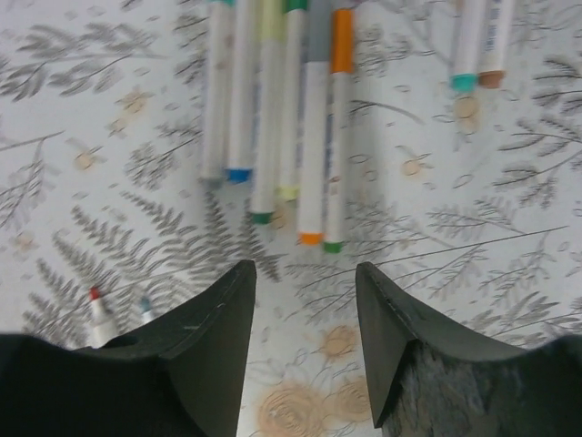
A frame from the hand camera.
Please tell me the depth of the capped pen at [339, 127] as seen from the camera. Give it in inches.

Looks like 7.8 inches.

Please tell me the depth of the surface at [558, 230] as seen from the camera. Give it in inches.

Looks like 8.4 inches.

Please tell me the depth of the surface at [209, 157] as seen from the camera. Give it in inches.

Looks like 8.0 inches.

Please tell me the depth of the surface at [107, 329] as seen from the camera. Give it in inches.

Looks like 9.0 inches.

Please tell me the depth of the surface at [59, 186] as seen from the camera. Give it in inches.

Looks like 8.6 inches.

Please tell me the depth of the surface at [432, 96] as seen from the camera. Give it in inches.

Looks like 8.1 inches.

